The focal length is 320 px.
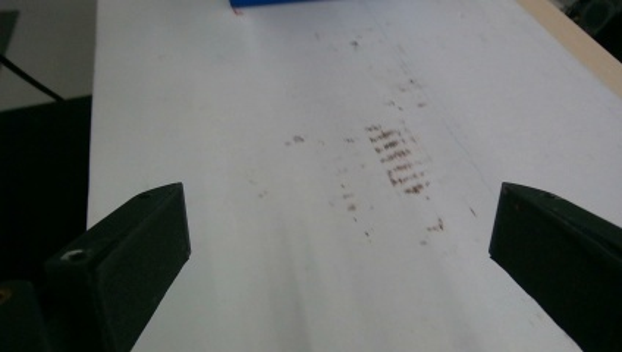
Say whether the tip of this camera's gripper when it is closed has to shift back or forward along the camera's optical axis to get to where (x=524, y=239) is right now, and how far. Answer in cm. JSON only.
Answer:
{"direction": "back", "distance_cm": 3.1}

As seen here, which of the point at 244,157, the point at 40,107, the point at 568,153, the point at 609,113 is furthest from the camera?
the point at 40,107

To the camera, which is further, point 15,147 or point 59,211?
point 15,147

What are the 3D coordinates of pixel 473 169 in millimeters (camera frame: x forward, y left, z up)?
(267, -138, 6)

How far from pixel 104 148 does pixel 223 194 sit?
0.106m

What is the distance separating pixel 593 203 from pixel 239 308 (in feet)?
0.947

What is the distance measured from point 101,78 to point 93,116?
45mm

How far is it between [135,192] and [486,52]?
0.376 meters

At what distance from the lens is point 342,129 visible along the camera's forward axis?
0.278 m

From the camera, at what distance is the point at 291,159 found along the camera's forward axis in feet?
0.849

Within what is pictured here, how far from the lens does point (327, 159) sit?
262 mm

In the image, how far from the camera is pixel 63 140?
36.7 cm

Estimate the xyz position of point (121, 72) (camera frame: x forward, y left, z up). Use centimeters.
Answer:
(29.4, 17.6, 9.7)

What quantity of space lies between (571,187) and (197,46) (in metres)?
0.366

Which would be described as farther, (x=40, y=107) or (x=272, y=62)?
(x=40, y=107)

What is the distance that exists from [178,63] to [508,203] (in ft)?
1.007

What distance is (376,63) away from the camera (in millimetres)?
326

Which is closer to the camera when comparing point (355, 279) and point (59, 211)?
point (355, 279)

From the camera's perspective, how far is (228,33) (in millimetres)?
334

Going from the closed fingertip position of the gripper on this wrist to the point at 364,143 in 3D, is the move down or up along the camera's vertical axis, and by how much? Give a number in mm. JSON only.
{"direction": "up", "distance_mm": 37}

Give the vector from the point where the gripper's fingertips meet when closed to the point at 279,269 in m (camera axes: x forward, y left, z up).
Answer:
(0.101, 0.029, -0.054)

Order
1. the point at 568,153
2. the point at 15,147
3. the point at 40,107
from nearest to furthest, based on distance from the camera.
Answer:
1. the point at 568,153
2. the point at 15,147
3. the point at 40,107

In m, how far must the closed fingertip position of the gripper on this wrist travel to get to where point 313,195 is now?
0.132

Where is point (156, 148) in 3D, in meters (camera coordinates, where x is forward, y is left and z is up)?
(0.255, 0.123, 0.023)

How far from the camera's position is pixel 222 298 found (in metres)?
0.201

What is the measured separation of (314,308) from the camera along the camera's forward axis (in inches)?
7.96

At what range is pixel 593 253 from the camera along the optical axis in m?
0.063
